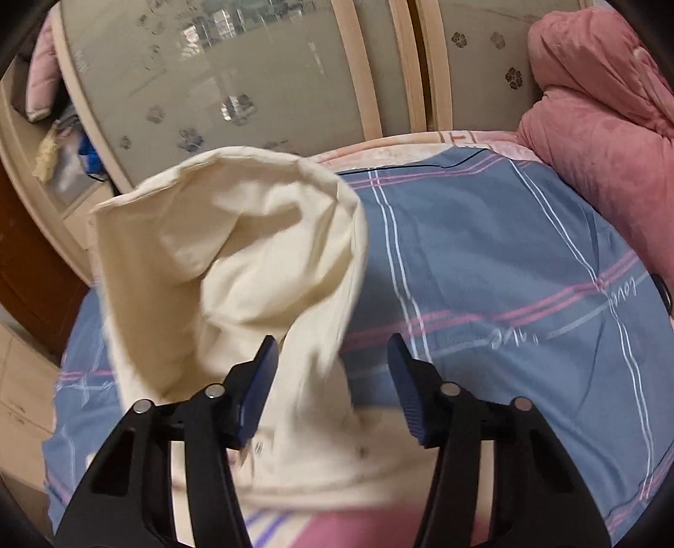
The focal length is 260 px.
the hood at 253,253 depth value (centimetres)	22.9
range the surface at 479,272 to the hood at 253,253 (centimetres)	27.4
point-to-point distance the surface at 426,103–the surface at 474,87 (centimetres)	16.7
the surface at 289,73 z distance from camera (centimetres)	48.7
